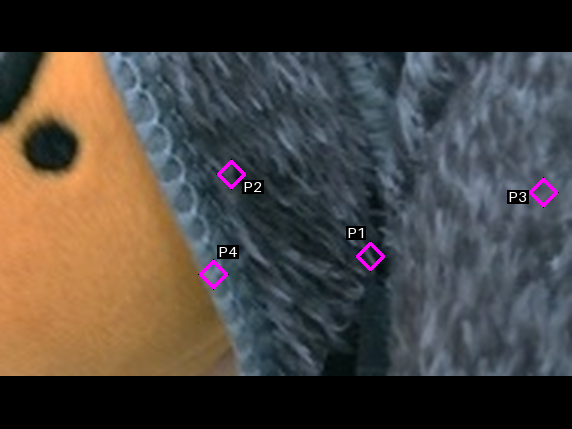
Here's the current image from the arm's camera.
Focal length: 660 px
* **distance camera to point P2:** 9.6 cm
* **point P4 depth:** 9.1 cm
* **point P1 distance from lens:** 10.3 cm
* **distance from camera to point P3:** 7.0 cm
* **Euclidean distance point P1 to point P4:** 2.6 cm
